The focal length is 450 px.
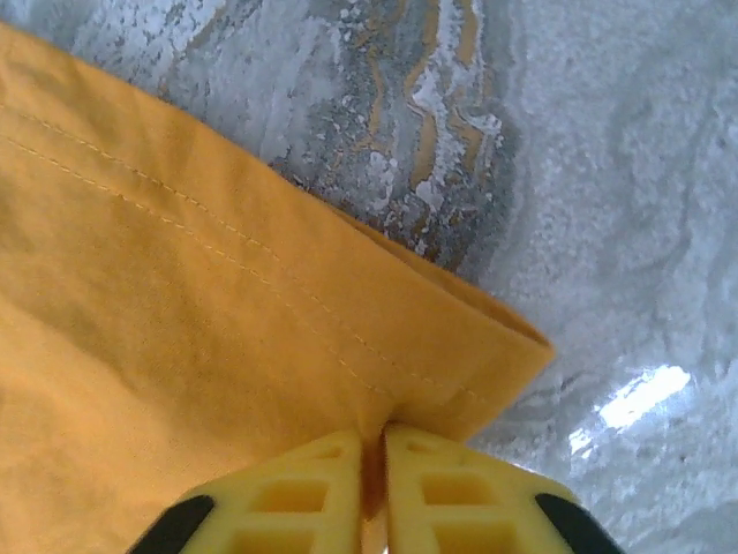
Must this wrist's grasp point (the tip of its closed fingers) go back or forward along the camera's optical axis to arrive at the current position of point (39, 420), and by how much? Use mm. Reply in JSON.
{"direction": "forward", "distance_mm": 19}

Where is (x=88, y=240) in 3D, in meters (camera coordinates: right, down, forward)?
(-0.065, -0.008, 0.102)

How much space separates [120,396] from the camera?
106mm

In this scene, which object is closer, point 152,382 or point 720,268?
point 720,268

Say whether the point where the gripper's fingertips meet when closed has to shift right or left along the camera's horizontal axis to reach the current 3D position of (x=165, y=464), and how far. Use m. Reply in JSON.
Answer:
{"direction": "left", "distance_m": 0.050}

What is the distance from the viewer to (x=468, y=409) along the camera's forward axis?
94 mm

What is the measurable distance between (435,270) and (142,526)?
0.10 m

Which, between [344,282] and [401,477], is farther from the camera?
[344,282]

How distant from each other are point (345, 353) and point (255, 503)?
37mm

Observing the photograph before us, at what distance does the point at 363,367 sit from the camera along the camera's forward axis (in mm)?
95

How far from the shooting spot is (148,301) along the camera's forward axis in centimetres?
10.3

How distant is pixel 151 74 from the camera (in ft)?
0.32

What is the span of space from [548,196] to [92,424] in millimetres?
117

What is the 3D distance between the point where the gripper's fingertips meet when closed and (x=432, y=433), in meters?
0.01

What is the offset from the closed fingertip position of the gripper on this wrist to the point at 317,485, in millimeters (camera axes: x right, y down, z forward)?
(-9, -3, -22)

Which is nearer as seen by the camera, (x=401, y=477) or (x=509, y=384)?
(x=401, y=477)

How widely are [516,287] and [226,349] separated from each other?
6.4cm

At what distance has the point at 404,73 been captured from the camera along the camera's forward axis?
0.09 meters

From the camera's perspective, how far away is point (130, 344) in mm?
105

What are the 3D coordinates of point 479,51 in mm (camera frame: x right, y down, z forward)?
(21, -43, 85)

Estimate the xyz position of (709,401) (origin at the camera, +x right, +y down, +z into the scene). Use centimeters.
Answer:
(6.7, 2.4, 8.7)

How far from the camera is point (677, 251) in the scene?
0.276ft

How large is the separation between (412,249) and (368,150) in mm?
22

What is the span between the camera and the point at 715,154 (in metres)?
0.08

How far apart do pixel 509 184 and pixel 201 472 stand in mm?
95
